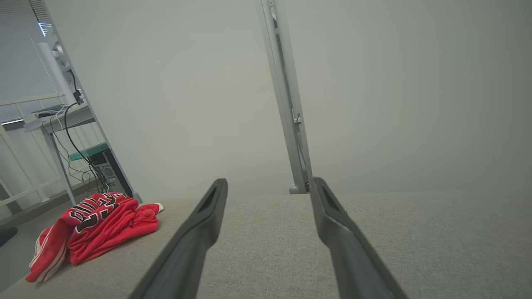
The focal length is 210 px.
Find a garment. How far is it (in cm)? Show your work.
Position in the image: (108, 219)
Endpoints: (76, 204), (99, 255)
Apparent size = √((99 − 76)² + (255 − 204)²) = 56 px
True size ≈ 11.5 cm
Distance = focal length × true size / apparent size = 210 × 11.5 / 56 = 43.1 cm
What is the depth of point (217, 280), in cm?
26.7
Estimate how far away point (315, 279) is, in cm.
23.7
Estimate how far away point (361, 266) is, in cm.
6.3
